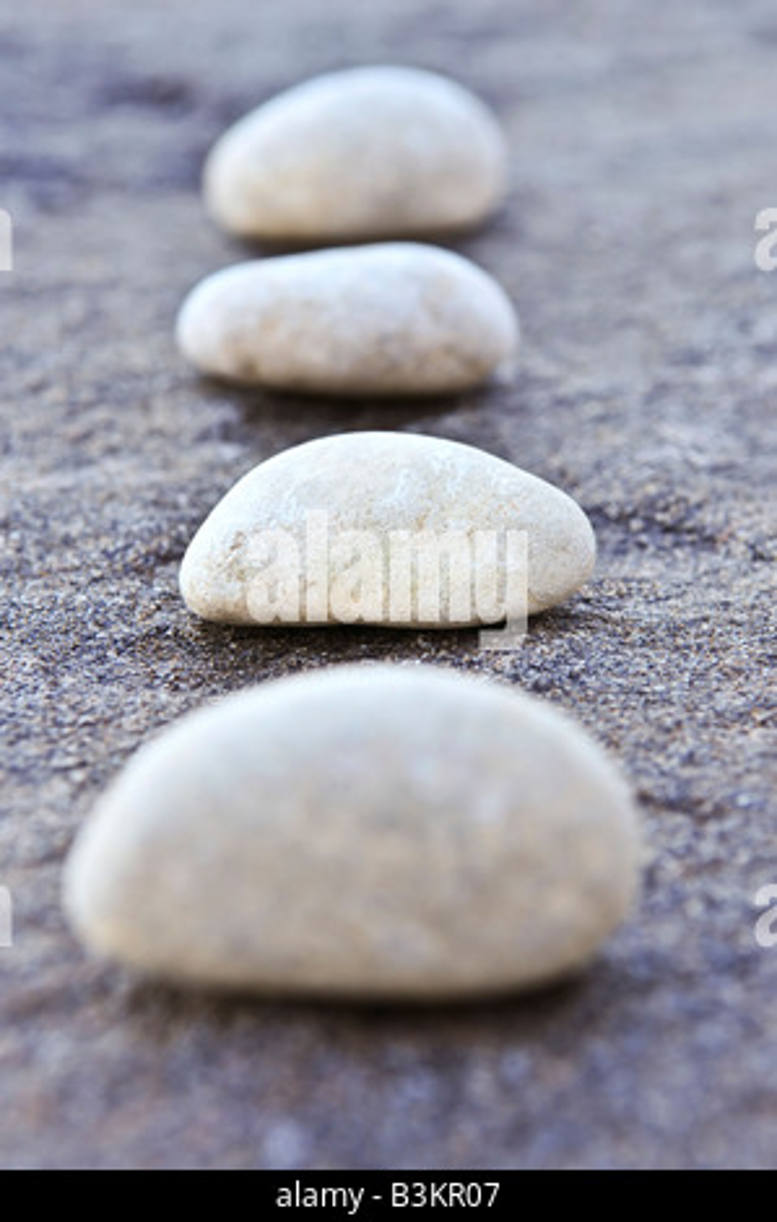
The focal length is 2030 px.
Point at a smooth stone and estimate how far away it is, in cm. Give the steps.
Location: (362, 843)
Opposite edges: (71, 859), (632, 828)
Apparent size = √((632 − 71)² + (859 − 828)²) = 562 px
Physical size ≈ 5.8 cm
Depth = focal length × physical size / apparent size = 2030 × 5.8 / 562 = 21.0 cm
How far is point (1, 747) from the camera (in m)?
0.259
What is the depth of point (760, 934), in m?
0.224
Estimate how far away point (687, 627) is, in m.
0.292
